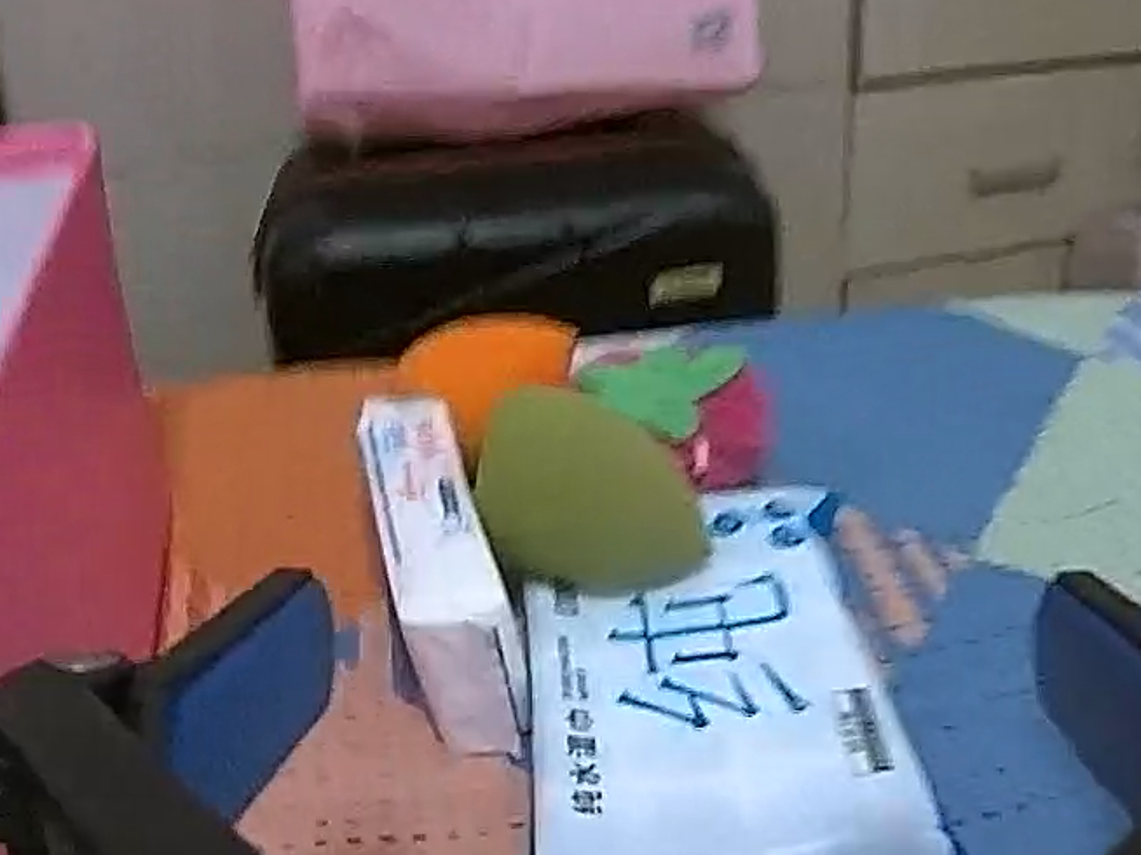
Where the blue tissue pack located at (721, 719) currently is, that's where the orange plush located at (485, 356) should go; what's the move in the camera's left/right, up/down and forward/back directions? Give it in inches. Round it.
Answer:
right: 2 inches / down: 3 inches / back: 4 inches
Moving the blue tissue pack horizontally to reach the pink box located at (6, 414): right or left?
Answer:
left
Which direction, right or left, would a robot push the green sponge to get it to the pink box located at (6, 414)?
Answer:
left
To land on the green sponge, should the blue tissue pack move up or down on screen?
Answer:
up
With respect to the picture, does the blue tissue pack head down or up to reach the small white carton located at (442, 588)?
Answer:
up
